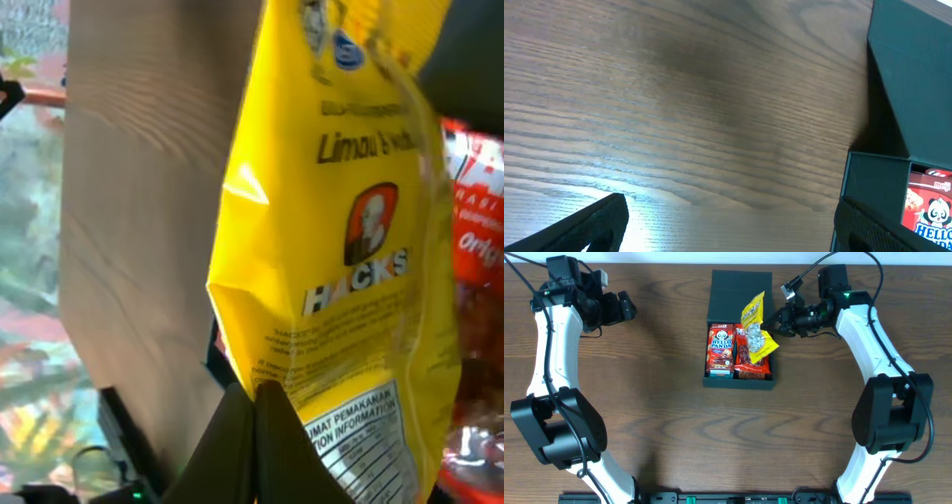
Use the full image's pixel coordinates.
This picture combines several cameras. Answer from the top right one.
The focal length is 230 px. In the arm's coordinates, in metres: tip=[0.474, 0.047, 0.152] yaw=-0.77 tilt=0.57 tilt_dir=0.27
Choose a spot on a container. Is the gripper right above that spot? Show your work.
Container: pixel (909, 83)
Going straight down, the gripper lands at: (682, 160)
Gap right in the picture ≈ 0.296 m
Gap up in the picture ≈ 0.101 m
Picture right, in the arm's axes = (cos(yaw), sin(yaw)) = (cos(-0.77), sin(-0.77)) = (0.718, -0.696)
Picture up, in the arm's axes = (-sin(yaw), cos(yaw)) = (0.696, 0.718)
Move = gap right × picture right + gap up × picture up = 0.296 × (0.718, -0.696) + 0.101 × (0.696, 0.718) = (0.283, -0.133) m
Target = tip + move = (0.474, 0.047) + (0.283, -0.133) = (0.757, -0.086) m
Length of the move = √(0.283² + (-0.133)²) = 0.313 m
Lined up (within 0.02 m)? 0.313 ≥ 0.02, so no
